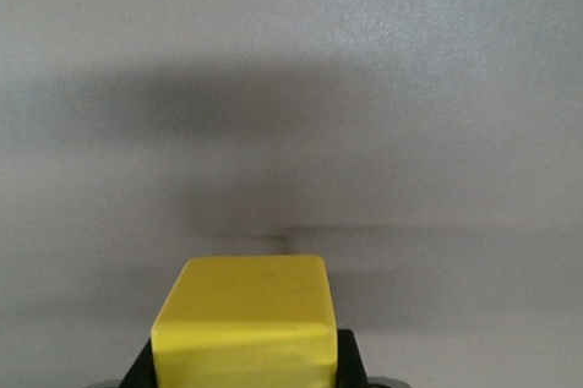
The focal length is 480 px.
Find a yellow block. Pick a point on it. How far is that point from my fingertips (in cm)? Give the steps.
Where the fingertips would meet: pixel (252, 353), depth ≈ 16.4 cm
Yellow block: pixel (246, 328), depth ≈ 12.9 cm
Ahead = object depth - fingertip depth = 12.9 - 16.4 = -3.5 cm
Right of the fingertips ≈ 0.1 cm
Down from the fingertips ≈ -1.9 cm
Total distance = sqrt(ahead^2 + right^2 + down^2) = sqrt((-3.5)^2 + 0.1^2 + (-1.9)^2) = 4.0 cm
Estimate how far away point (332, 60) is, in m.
0.18
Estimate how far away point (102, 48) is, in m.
0.18
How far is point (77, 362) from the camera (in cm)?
21.9
